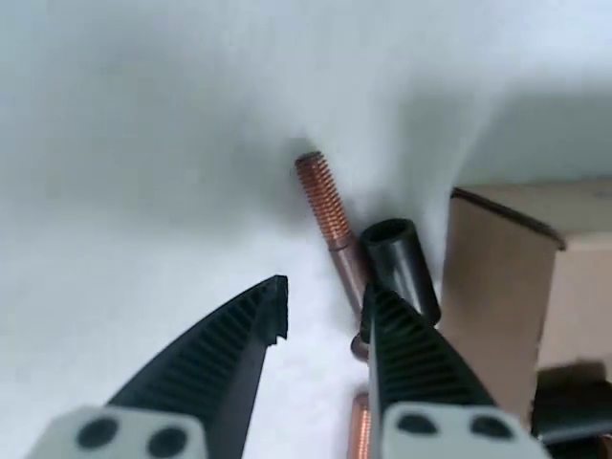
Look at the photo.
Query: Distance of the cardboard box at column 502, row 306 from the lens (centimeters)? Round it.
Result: 14 centimeters.
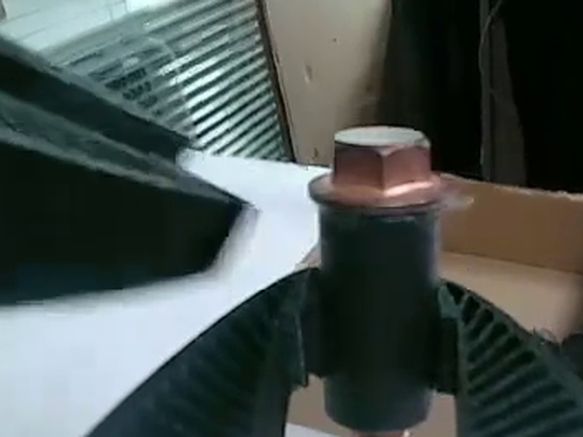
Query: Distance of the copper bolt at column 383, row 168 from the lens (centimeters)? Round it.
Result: 12 centimeters.
